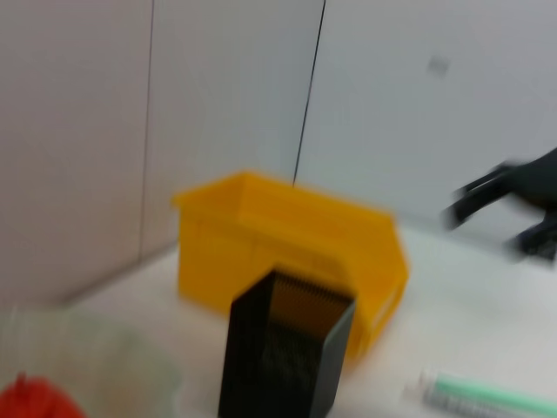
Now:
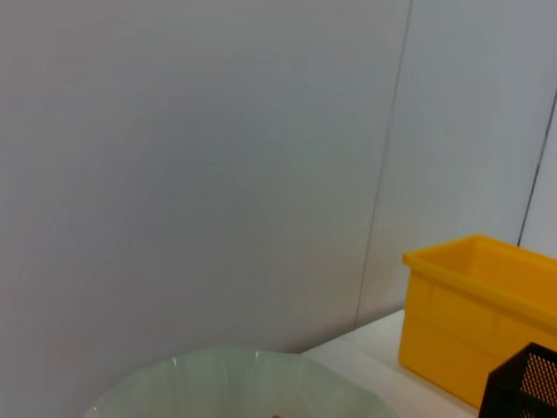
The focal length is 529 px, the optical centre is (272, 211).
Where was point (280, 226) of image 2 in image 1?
[37, 175]
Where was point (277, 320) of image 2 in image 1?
[46, 270]
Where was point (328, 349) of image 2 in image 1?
[108, 291]
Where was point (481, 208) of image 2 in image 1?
[258, 142]
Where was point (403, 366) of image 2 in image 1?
[182, 295]
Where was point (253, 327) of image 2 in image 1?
[18, 282]
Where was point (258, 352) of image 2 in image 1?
[18, 308]
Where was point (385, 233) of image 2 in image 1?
[163, 173]
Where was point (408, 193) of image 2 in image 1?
[183, 132]
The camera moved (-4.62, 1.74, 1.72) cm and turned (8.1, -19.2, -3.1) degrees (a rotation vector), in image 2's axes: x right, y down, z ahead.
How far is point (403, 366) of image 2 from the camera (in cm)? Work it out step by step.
Match in image 1: (182, 295)
Lens distortion: small
Corrected for the turn = (182, 295) rotated by (-8.1, 19.2, 3.1) degrees = (354, 374)
Shift in x = 354 - 403 = -49 px
Pixels from centre = 354 - 272 = 82 px
Depth = (focal length * move right - pixels from centre * move ahead) / shift = (529 * (-4.62) - 82 * 1.72) / (-49) = (-2443.98 - 141.04) / (-49) = -2585.02 / (-49) = 52.8 cm
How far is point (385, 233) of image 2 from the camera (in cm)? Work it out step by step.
Match in image 1: (163, 173)
Lens distortion: small
Corrected for the turn = (163, 173) rotated by (-8.1, 19.2, 3.1) degrees = (343, 248)
Shift in x = 343 - 385 = -42 px
Pixels from centre = 343 - 272 = 71 px
Depth = (focal length * move right - pixels from centre * move ahead) / shift = (529 * (-4.62) - 71 * 1.72) / (-42) = (-2443.98 - 122.12) / (-42) = -2566.1 / (-42) = 61.1 cm
